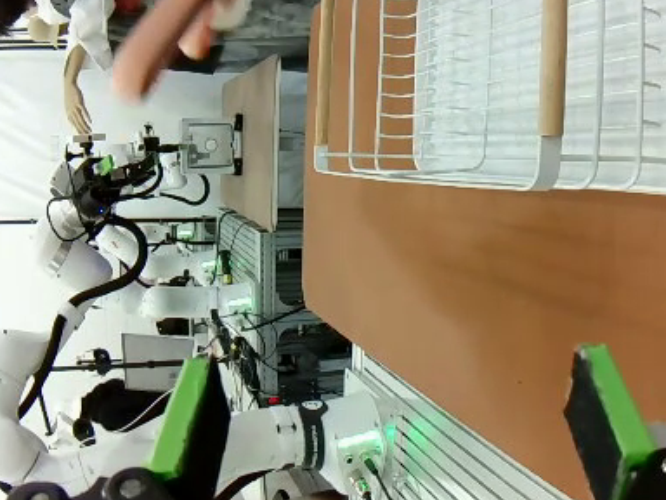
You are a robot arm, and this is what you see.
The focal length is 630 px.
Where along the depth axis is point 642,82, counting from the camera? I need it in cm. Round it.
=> Its depth is about 39 cm.
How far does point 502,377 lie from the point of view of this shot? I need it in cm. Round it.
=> Estimated at 61 cm.
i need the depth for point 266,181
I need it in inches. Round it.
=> Depth: 87 in.
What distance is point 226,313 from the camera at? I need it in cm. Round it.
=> Depth: 219 cm.
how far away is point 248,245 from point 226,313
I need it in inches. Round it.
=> Estimated: 11 in.
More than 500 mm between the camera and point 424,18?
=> yes
